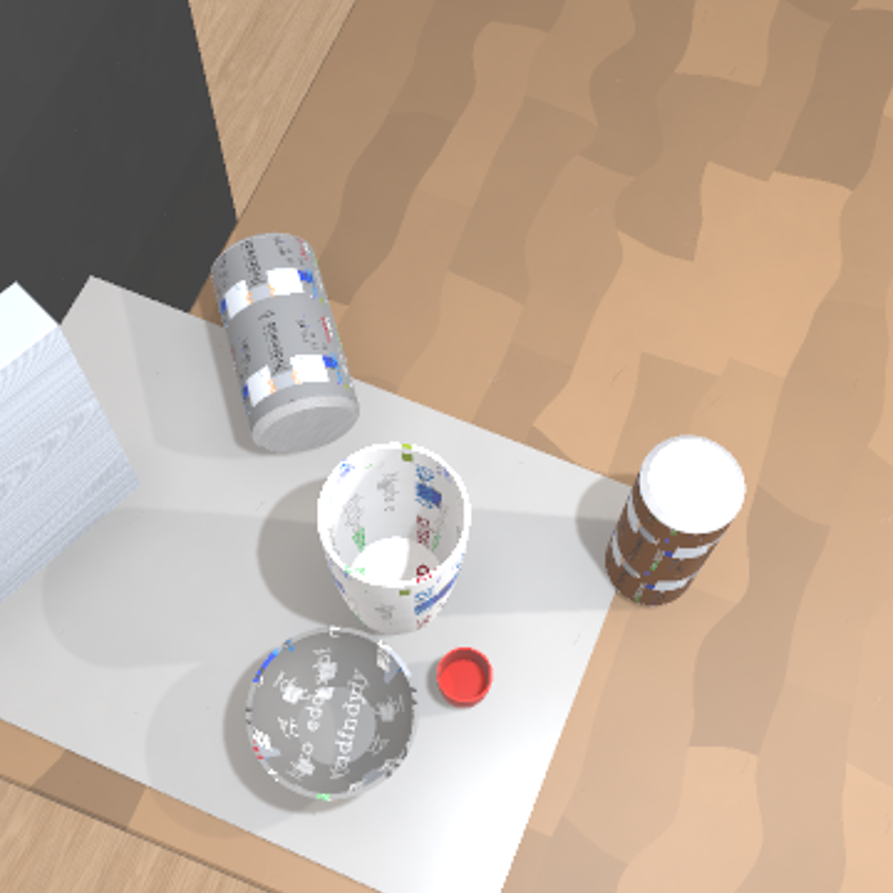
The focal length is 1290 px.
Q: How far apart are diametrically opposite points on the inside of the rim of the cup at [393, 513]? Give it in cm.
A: 7.2cm
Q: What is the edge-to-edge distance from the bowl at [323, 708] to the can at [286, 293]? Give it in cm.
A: 12.3cm
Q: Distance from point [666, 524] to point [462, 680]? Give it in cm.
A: 16.7cm
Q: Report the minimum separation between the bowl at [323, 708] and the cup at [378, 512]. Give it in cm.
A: 0.9cm
